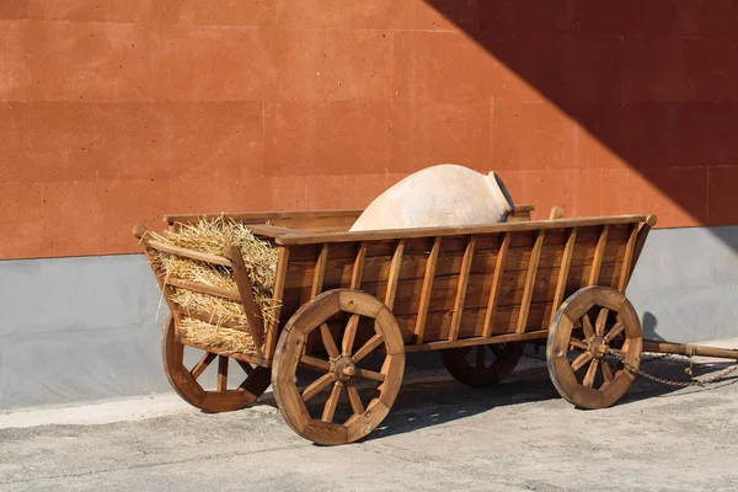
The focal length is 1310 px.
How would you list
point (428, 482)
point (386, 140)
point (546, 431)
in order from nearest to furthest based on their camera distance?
1. point (428, 482)
2. point (546, 431)
3. point (386, 140)

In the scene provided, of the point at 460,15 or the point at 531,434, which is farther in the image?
the point at 460,15

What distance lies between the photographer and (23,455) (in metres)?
8.45

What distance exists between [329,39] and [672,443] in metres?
4.35

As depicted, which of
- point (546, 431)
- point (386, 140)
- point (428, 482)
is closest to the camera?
point (428, 482)

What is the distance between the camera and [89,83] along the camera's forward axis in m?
9.89

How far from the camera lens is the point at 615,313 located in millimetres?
9688

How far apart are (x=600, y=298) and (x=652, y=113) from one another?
3.47m

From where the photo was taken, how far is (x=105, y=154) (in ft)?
32.8

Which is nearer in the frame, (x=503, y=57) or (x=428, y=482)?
(x=428, y=482)

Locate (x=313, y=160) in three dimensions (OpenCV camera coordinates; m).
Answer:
(-0.46, -0.70, 10.75)

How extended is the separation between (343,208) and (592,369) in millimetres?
2572

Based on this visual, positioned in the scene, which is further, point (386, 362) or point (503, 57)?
point (503, 57)

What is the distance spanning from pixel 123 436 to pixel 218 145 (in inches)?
100

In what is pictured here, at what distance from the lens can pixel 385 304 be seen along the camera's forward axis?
857 cm

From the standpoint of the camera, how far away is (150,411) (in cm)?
977

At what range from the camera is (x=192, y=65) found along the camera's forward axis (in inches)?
402

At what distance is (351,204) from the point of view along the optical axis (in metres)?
10.9

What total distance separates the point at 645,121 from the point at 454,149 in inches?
83.1

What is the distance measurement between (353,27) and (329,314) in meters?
3.43

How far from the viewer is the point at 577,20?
39.2 feet

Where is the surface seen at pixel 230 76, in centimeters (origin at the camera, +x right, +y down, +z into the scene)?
(-109, -133, 1037)

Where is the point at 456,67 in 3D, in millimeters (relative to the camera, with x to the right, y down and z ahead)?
(760, -1547, 11352)
